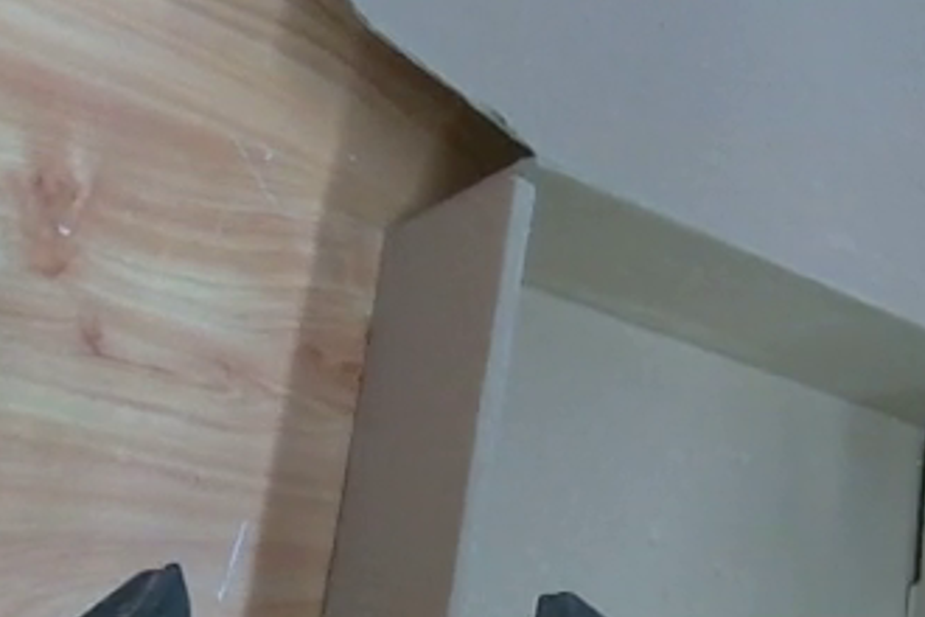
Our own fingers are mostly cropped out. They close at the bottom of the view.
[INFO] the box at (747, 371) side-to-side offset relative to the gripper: 128 millimeters to the right
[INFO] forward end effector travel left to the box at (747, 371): 187 millimeters
